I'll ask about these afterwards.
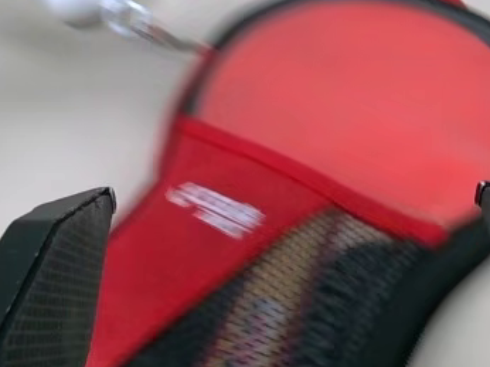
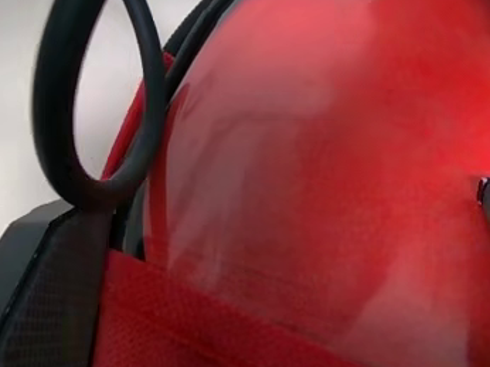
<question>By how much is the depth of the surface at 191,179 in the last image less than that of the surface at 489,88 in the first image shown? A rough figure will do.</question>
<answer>147 mm.</answer>
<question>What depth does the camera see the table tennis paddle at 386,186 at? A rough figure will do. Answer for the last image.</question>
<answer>About 106 mm.</answer>
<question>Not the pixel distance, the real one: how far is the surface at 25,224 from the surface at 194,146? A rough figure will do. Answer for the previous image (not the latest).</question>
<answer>About 165 mm.</answer>
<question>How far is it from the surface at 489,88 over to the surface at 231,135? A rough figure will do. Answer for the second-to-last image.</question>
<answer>About 121 mm.</answer>
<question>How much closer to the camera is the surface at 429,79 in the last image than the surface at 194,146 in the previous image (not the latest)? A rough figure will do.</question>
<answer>125 mm.</answer>
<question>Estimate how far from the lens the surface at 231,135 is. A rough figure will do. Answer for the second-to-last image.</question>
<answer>About 243 mm.</answer>
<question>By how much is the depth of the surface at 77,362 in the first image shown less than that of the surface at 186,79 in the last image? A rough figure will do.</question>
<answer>38 mm.</answer>
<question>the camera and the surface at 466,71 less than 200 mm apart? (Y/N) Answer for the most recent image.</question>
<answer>Y.</answer>
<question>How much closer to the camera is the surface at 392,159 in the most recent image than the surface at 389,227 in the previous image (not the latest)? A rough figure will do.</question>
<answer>107 mm.</answer>
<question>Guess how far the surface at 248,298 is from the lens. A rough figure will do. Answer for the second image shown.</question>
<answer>About 95 mm.</answer>
